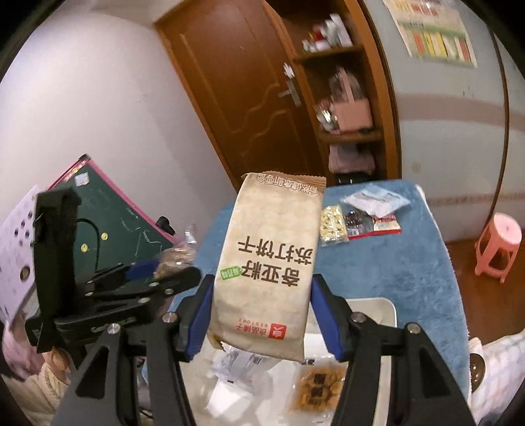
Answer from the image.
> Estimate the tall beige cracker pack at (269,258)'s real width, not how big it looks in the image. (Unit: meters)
To fit around the tall beige cracker pack at (269,258), the fingers should spread 0.052 meters.
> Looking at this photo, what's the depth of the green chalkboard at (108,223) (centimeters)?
Seen from the camera, the green chalkboard at (108,223) lies at a depth of 64.2 centimeters.
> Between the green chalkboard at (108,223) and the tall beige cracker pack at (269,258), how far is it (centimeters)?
A string stretched from the tall beige cracker pack at (269,258) to the green chalkboard at (108,223) would measure 82.9 centimeters.
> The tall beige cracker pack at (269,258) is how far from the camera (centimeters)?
From where the picture was taken, the tall beige cracker pack at (269,258) is about 10.7 centimeters away.
